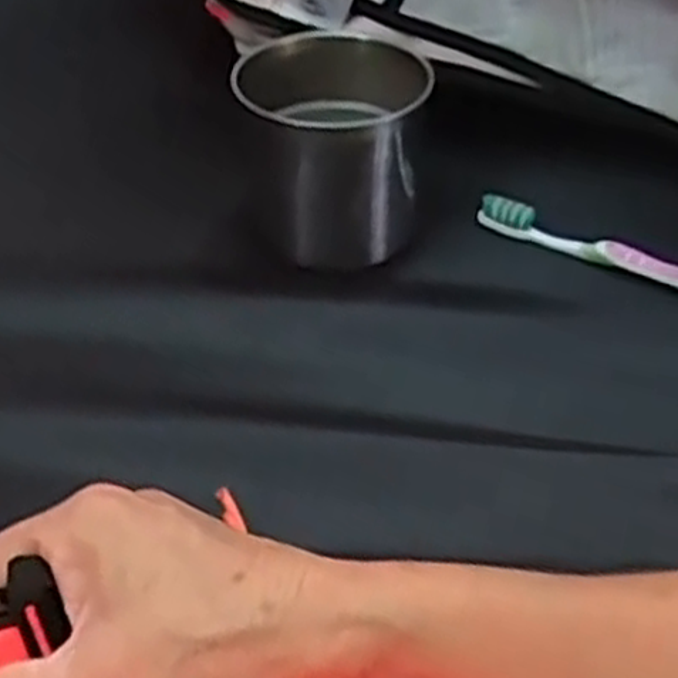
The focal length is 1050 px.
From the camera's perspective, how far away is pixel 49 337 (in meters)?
0.501

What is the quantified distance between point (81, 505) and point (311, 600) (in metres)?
0.079

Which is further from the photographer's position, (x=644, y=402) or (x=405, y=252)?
(x=405, y=252)

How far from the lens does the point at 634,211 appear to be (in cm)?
60.4

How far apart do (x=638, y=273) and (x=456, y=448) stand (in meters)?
0.159

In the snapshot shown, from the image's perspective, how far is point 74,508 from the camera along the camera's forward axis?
326mm

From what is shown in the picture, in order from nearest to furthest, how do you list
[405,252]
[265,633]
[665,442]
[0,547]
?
[265,633] < [0,547] < [665,442] < [405,252]

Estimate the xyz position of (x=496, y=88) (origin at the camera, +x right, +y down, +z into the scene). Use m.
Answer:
(0.096, -0.151, 0.628)

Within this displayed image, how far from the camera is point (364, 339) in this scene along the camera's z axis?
0.520m

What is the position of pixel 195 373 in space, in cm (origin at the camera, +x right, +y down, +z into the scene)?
(-6.7, 1.6, 49.1)

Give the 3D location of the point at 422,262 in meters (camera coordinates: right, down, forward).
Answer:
(0.045, -0.041, 0.558)

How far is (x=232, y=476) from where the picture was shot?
1.491 feet

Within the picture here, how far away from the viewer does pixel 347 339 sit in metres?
0.518

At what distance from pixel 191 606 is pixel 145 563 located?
2.0cm

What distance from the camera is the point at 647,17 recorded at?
22.88 inches

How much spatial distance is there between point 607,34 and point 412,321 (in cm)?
21.4

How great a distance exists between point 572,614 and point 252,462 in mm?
184

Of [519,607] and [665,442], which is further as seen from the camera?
[665,442]

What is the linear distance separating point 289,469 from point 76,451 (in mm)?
92

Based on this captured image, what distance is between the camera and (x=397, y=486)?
452 millimetres

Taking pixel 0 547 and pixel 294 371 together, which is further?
pixel 294 371

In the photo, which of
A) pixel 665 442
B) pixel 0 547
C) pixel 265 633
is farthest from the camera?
pixel 665 442

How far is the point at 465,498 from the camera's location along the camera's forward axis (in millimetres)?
449
